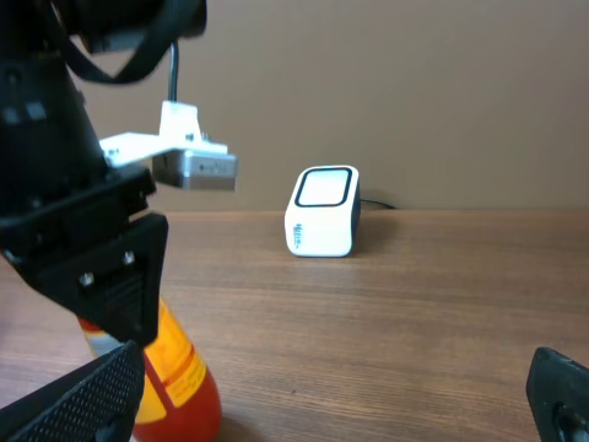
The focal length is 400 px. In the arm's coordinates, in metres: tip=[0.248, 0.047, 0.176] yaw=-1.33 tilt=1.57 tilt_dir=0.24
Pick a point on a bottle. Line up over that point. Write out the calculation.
Bottle: pixel (180, 411)
Where the gripper would land: below the picture
Offset right in the picture ≈ -0.112 m
Offset up in the picture ≈ 0.102 m
Picture right, in the arm's axes = (cos(yaw), sin(yaw)) = (cos(-1.33), sin(-1.33)) = (0.238, -0.971)
Picture up, in the arm's axes = (-sin(yaw), cos(yaw)) = (0.971, 0.238)
Move = offset right × picture right + offset up × picture up = -0.112 × (0.238, -0.971) + 0.102 × (0.971, 0.238) = (0.072, 0.133) m
Goal = tip + move = (0.248, 0.047) + (0.072, 0.133) = (0.320, 0.180) m
Length of the move = √(0.072² + 0.133²) = 0.151 m
Lined up before the move (within 0.02 m)? 0.151 ≥ 0.02, so no
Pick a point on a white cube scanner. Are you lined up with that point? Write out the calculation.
White cube scanner: pixel (324, 206)
Where the gripper would land: below the picture
Offset right in the picture ≈ -0.032 m
Offset up in the picture ≈ 0.404 m
Picture right, in the arm's axes = (cos(yaw), sin(yaw)) = (cos(-1.33), sin(-1.33)) = (0.238, -0.971)
Picture up, in the arm's axes = (-sin(yaw), cos(yaw)) = (0.971, 0.238)
Move = offset right × picture right + offset up × picture up = -0.032 × (0.238, -0.971) + 0.404 × (0.971, 0.238) = (0.385, 0.127) m
Goal = tip + move = (0.248, 0.047) + (0.385, 0.127) = (0.633, 0.174) m
Length of the move = √(0.385² + 0.127²) = 0.405 m
Lined up (within 0.02 m)? 0.405 ≥ 0.02, so no
